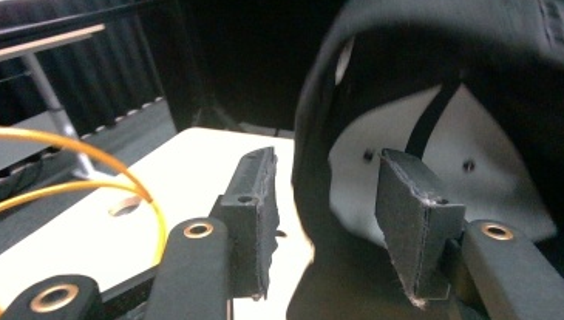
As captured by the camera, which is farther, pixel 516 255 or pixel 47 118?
pixel 47 118

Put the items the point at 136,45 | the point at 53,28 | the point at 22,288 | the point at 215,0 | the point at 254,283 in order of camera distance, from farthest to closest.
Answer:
the point at 136,45 → the point at 215,0 → the point at 53,28 → the point at 22,288 → the point at 254,283

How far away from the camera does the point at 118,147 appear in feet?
6.55

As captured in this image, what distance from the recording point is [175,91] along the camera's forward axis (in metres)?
1.56

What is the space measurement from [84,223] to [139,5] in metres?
0.93

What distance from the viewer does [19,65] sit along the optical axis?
5.494ft

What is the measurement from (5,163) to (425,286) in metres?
1.85

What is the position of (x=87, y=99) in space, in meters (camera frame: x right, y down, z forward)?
(-1.158, -0.359, 2.037)

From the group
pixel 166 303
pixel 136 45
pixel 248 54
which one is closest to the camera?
pixel 166 303

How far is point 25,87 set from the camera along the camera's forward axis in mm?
1694

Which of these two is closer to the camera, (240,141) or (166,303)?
(166,303)

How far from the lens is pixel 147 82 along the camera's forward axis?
92.56 inches

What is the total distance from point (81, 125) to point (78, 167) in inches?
12.04

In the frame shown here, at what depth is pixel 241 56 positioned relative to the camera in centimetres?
132.2

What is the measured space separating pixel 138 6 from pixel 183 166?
0.84 metres

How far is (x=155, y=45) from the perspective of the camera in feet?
4.71

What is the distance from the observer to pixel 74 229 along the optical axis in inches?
18.71

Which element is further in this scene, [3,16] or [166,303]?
[3,16]

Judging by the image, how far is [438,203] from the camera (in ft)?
0.24

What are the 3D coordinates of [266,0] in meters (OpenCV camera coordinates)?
(-0.052, -0.547, 1.158)

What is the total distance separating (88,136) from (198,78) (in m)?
1.15

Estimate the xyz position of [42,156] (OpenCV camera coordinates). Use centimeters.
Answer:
(-138.2, -1.7, 197.6)

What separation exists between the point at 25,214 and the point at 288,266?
177.0 cm
